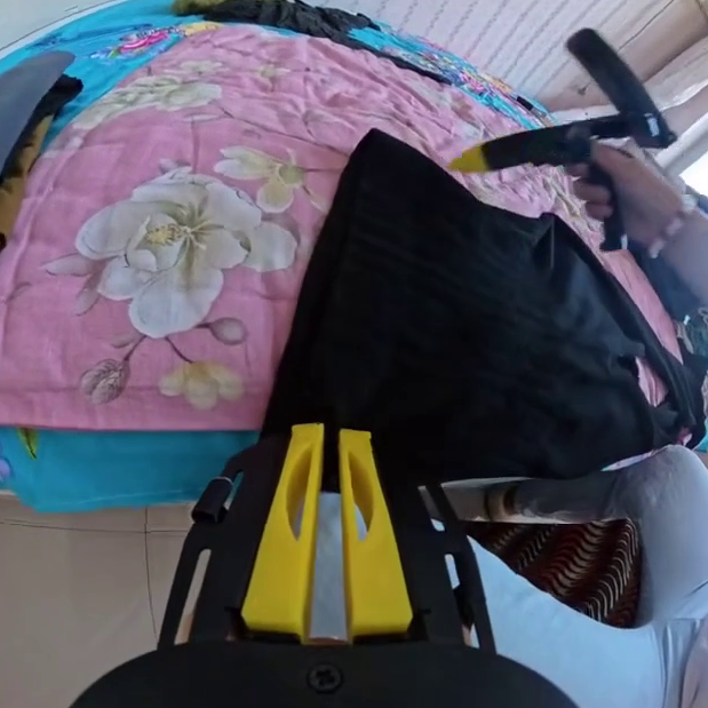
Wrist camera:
Please determine how far apart the surface at (467, 239) and the surface at (461, 216) are. No need to be exact. 3 cm
Please determine how far apart the surface at (88, 452) and the surface at (257, 432) are. No need to be exact. 12 cm
Please determine how far apart the surface at (617, 496) and the surface at (507, 192) are. No need to be exact. 68 cm
Of the surface at (617, 496) and the surface at (507, 192), which sits deeper in the scene? the surface at (617, 496)
For the surface at (257, 432) and the surface at (461, 216), whose distance to the camera is larger? the surface at (461, 216)
